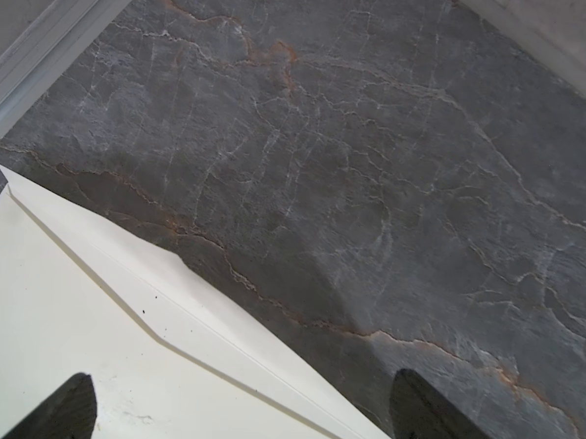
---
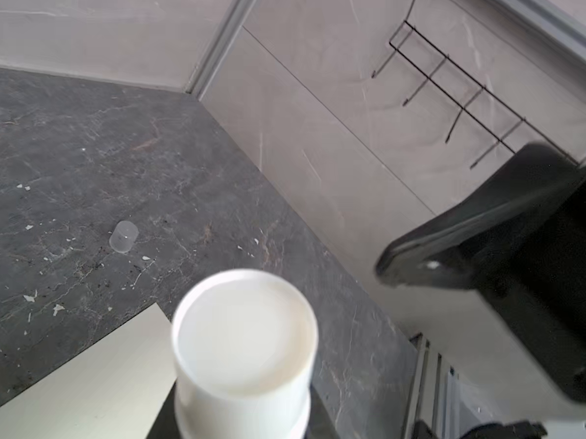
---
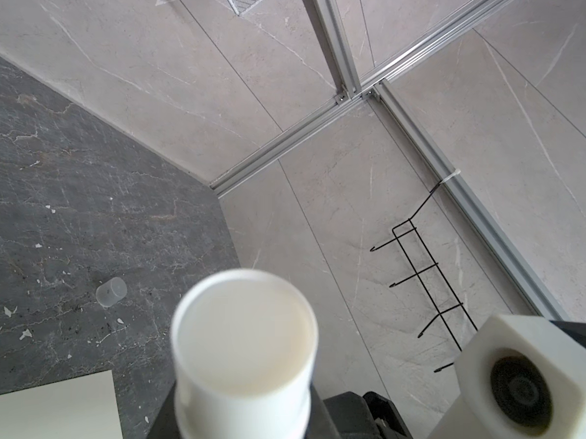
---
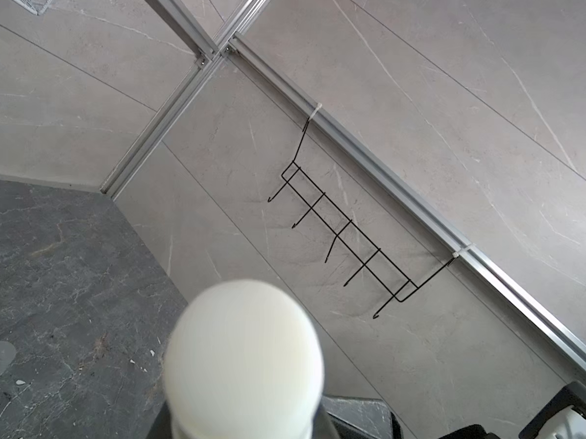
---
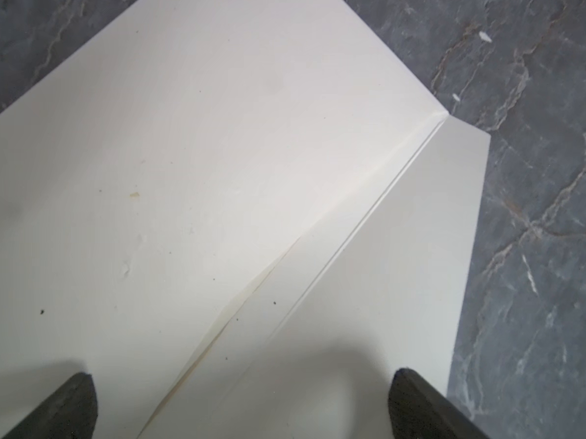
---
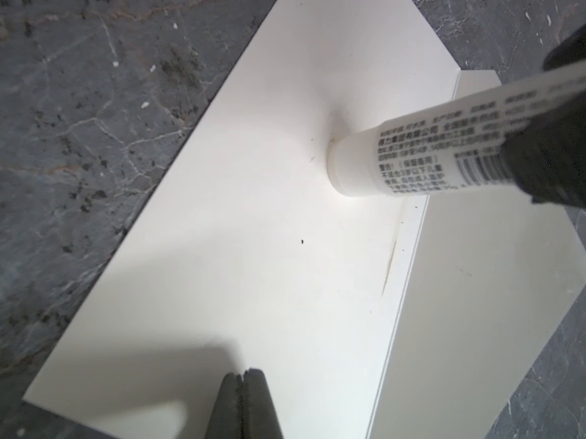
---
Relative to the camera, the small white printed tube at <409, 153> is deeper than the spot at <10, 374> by 3.7 cm.
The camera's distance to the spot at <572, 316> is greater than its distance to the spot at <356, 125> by 10.9 cm.
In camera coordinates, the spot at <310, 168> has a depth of 12.7 cm.
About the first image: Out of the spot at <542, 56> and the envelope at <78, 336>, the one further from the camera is the spot at <542, 56>.
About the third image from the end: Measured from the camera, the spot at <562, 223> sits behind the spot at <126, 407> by 22.1 cm.
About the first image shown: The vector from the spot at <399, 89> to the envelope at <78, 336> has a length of 19.4 cm.
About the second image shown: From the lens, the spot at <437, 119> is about 62.9 cm away.
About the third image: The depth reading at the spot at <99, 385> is 31.1 cm.
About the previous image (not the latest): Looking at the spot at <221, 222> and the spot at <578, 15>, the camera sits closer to the spot at <221, 222>.
